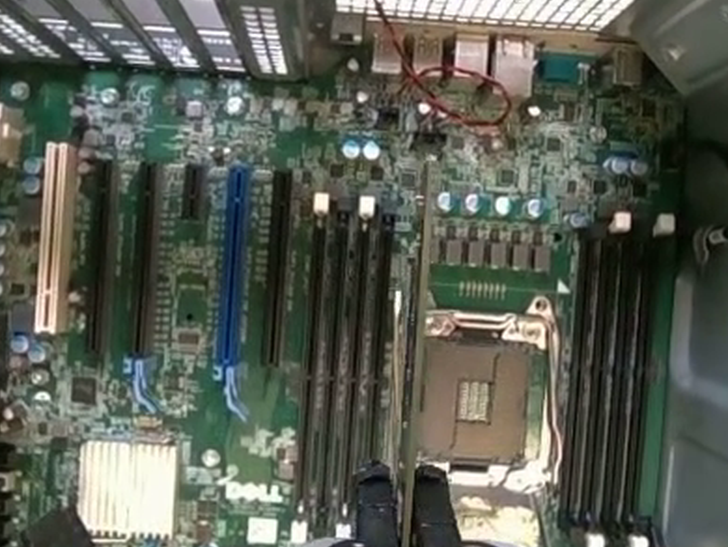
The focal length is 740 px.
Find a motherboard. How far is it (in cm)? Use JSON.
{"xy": [260, 288], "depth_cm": 34.4}
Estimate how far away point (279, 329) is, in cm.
34.1
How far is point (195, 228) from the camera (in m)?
0.34
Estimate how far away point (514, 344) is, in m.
0.34
